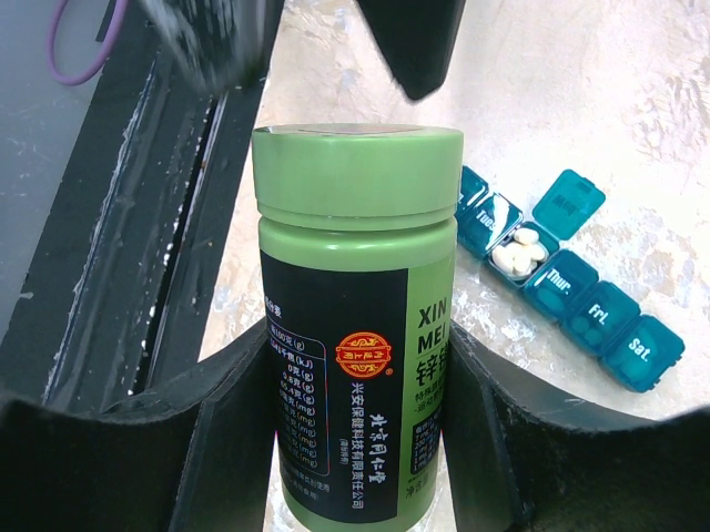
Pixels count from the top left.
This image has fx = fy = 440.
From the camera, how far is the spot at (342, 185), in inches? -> 3.3
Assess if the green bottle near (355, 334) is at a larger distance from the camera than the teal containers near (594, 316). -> No
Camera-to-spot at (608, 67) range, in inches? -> 12.6
